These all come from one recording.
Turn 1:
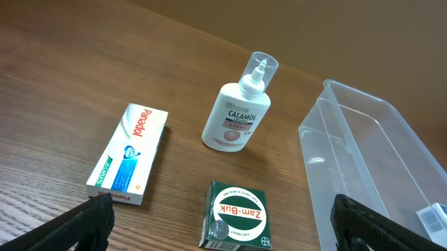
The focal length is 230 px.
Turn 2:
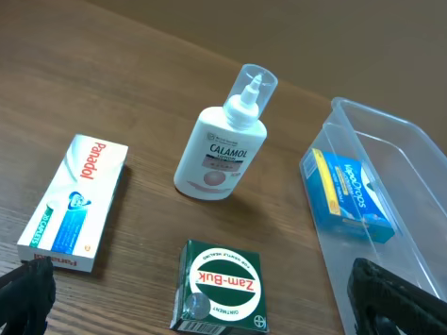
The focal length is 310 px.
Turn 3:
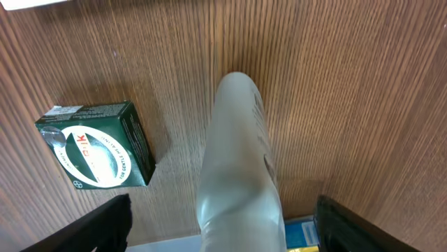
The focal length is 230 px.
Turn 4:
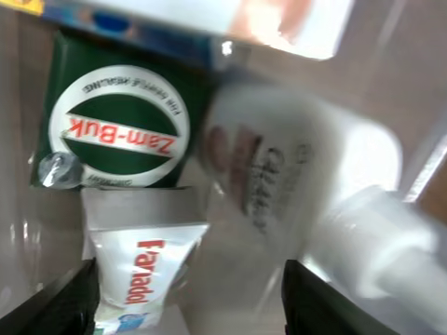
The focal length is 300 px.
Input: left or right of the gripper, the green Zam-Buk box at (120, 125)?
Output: left
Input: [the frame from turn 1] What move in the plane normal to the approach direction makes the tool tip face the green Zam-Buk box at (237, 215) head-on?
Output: 0.5 inches right, 4.2 inches down
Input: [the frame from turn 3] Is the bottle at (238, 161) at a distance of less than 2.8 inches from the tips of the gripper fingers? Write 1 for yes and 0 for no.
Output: 1
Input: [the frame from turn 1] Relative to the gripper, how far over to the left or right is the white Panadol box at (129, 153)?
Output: 3.8 inches left
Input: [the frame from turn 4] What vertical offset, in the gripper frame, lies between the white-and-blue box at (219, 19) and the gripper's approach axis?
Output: 2.9 inches up
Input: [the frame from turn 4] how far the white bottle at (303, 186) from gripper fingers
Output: 1.7 inches
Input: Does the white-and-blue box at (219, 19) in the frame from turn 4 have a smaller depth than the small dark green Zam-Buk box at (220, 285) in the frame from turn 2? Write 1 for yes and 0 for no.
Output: 1
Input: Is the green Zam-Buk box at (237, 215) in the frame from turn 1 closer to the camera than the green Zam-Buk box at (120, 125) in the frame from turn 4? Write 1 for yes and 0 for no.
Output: 0
